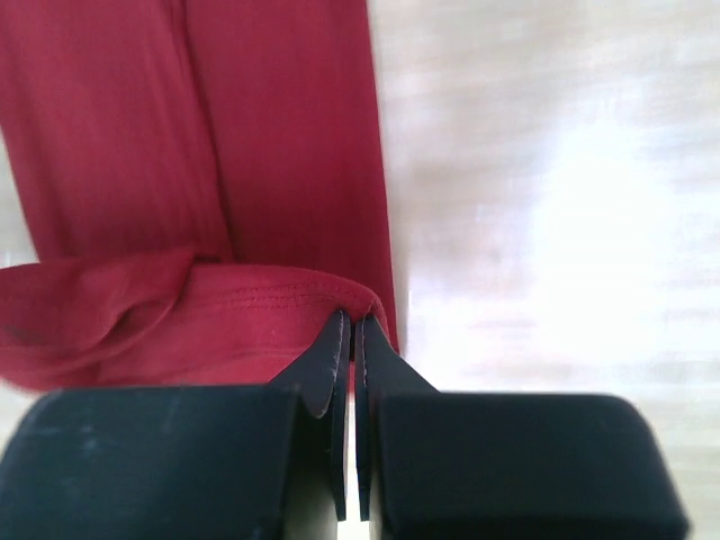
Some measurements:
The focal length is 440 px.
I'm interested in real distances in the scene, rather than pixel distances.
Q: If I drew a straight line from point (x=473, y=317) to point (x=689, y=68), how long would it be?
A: 5.8 inches
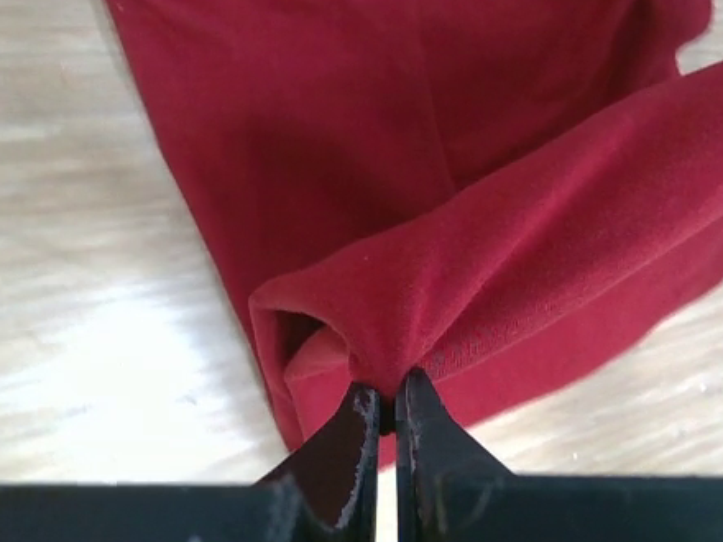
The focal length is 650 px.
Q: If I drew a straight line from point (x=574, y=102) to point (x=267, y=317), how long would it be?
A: 7.1 inches
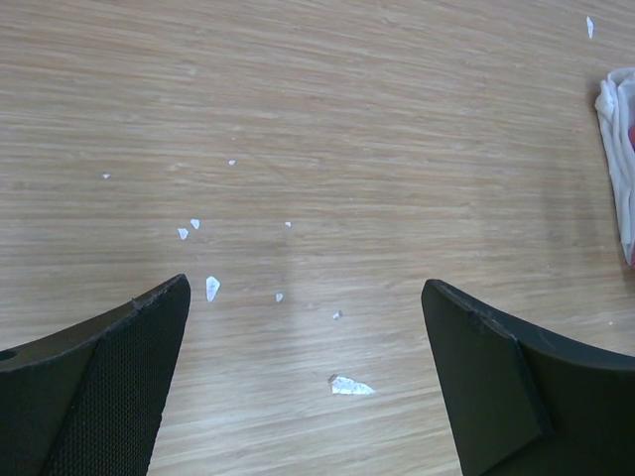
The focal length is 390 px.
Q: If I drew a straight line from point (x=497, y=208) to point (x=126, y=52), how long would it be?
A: 13.1 inches
